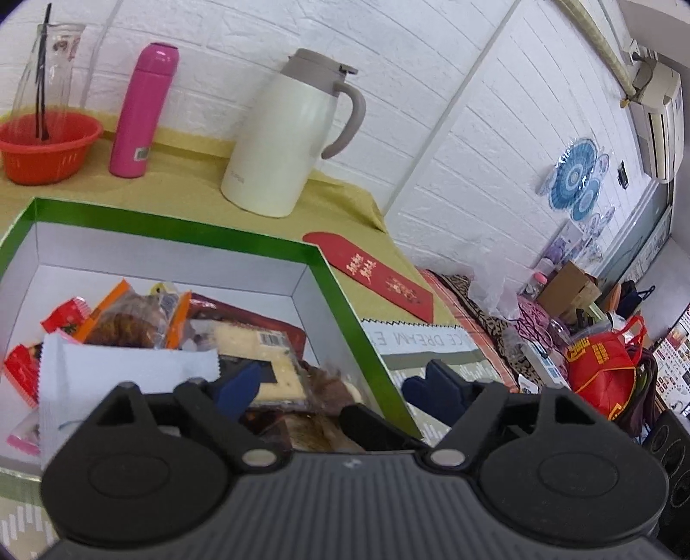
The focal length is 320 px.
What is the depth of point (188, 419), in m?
0.07
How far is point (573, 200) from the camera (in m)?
1.05
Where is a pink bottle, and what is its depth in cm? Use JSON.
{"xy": [140, 112], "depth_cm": 31.6}
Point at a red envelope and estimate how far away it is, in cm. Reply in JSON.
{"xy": [371, 274], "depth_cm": 49.0}
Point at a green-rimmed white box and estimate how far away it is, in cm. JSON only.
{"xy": [332, 284], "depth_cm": 28.6}
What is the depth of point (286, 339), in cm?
23.6
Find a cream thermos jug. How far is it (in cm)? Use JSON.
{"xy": [285, 138], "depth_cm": 41.4}
